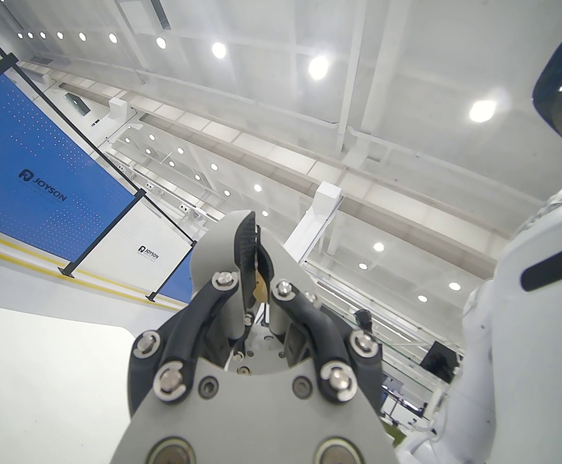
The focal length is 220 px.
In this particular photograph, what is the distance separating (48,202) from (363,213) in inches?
191.96

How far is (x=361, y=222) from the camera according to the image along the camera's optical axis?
4.885 metres

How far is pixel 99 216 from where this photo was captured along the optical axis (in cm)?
193.2

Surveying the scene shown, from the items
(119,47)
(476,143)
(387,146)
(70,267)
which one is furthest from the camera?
(119,47)

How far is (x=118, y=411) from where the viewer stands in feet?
1.200

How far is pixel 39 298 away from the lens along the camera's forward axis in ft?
4.314

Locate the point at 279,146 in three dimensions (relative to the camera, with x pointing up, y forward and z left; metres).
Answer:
(2.049, 5.316, 0.046)

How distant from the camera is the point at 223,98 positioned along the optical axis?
205.30 inches

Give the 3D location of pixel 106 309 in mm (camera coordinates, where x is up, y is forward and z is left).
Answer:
(-720, 1860, 1606)

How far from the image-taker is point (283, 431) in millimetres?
58

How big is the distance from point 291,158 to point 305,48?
6.956ft

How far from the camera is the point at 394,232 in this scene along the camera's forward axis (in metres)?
4.640

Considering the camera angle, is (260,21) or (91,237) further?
(260,21)

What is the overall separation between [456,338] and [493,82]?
6002 millimetres

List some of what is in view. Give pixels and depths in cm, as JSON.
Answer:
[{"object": "white table", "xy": [39, 378], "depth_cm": 28.7}]

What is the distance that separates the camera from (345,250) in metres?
6.337

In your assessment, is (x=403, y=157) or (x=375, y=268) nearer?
(x=403, y=157)

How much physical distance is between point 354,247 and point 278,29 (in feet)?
15.989
